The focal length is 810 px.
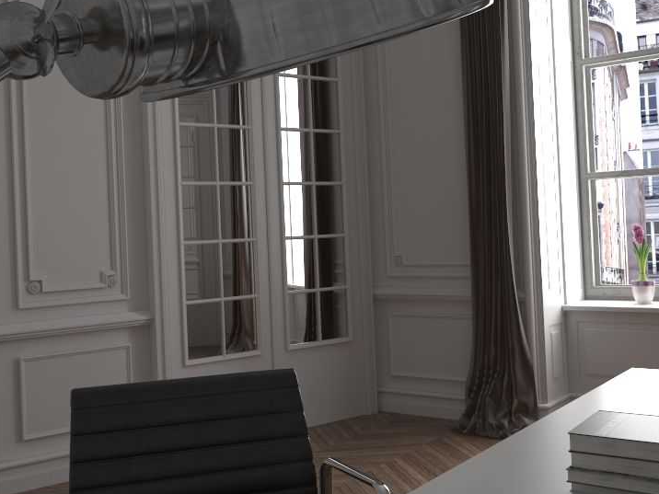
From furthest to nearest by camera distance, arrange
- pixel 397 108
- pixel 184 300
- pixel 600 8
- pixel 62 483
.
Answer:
1. pixel 600 8
2. pixel 397 108
3. pixel 184 300
4. pixel 62 483

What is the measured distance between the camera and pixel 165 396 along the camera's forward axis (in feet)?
5.47

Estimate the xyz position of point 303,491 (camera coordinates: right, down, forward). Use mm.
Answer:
(-55, 506, 1703)

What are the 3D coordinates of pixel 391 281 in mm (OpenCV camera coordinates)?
(407, 222, 5371)

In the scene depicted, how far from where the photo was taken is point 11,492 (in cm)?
393

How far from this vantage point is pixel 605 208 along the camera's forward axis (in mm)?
7896

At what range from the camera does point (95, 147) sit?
4241 mm

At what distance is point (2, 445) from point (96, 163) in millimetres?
1482

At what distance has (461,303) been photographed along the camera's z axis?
16.7 ft

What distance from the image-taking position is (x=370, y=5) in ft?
1.33

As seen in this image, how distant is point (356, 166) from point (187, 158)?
1233 millimetres

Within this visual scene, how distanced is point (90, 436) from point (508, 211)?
11.6 ft

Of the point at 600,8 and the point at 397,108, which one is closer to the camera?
the point at 397,108

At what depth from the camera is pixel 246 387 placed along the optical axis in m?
1.72

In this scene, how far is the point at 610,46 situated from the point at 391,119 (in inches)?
140

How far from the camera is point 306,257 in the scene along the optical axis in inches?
199

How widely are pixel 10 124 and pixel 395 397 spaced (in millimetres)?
2917

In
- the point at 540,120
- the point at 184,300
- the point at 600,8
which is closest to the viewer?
the point at 184,300

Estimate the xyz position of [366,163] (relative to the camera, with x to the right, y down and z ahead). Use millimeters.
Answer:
(243, -550, 5325)

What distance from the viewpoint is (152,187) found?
436 centimetres

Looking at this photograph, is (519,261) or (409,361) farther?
(409,361)

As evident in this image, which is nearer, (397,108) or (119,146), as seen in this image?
(119,146)

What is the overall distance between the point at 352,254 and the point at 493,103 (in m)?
1.30
